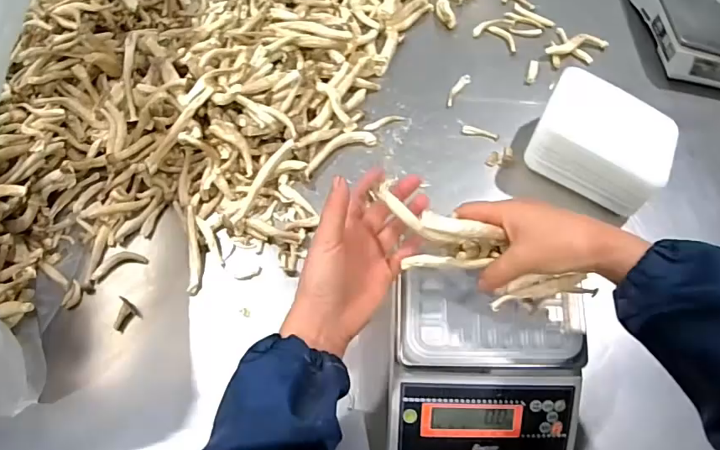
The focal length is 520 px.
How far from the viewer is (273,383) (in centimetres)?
33.8

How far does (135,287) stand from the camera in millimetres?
588

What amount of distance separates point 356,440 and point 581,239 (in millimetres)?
316

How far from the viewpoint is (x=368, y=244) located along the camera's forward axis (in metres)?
0.437

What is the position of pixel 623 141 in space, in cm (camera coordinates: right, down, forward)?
(30.3, -10.9, 55.0)

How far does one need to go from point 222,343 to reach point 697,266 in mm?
472

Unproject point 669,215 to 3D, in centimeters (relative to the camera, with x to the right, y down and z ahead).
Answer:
(42.8, -2.8, 63.2)

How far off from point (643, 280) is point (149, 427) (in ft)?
1.706

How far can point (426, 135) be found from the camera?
668 millimetres

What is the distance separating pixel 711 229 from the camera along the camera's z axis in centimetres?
62.0

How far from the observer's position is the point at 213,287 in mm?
584

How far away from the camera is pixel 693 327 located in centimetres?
29.8

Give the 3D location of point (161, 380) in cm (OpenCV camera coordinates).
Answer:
(-23.3, 16.8, 54.6)

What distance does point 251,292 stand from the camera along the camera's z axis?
0.575 m

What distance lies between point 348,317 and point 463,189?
11.98 inches

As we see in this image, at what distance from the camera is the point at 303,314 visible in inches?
15.04
